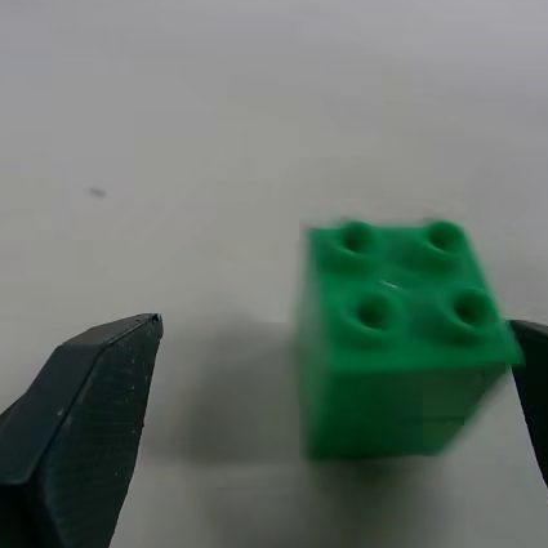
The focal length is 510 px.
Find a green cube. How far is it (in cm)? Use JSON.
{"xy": [406, 341], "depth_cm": 8.3}
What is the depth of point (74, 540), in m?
0.06
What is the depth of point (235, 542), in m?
0.09
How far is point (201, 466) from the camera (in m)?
0.10
